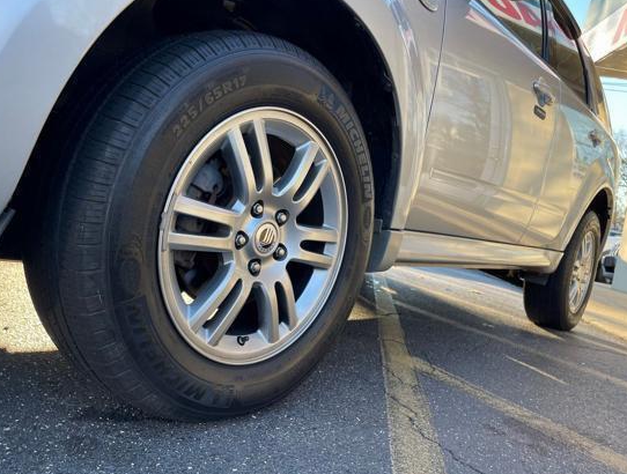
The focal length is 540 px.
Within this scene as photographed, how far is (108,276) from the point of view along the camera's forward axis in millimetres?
1244

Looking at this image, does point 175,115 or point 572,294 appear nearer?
point 175,115

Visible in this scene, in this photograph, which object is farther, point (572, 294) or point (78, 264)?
point (572, 294)

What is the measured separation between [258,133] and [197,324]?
1.78 feet

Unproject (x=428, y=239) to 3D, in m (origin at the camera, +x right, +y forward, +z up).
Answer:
(0.47, 2.17, -0.01)

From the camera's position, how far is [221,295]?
4.79 ft

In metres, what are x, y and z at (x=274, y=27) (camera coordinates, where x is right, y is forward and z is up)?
(-0.12, 1.72, 0.68)

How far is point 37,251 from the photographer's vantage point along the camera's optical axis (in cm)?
128

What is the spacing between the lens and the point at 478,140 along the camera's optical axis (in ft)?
7.02

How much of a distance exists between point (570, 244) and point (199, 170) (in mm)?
2855

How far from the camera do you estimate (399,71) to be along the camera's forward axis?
5.71 ft

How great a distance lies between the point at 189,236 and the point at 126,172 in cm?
24

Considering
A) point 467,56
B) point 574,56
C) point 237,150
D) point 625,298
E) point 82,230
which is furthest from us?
point 625,298

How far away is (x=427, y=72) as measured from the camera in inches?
73.1

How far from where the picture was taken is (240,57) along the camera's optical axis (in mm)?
1384

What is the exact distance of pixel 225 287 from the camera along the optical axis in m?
1.47

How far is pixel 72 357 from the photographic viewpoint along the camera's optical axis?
1335 millimetres

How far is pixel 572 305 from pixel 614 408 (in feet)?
4.93

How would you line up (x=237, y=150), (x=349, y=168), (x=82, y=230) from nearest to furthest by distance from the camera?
(x=82, y=230) < (x=237, y=150) < (x=349, y=168)

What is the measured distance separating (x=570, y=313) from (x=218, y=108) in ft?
10.4

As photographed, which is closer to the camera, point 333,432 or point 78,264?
point 78,264

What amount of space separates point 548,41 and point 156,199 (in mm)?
2422

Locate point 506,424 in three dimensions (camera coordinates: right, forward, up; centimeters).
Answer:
(68, 189, -66)
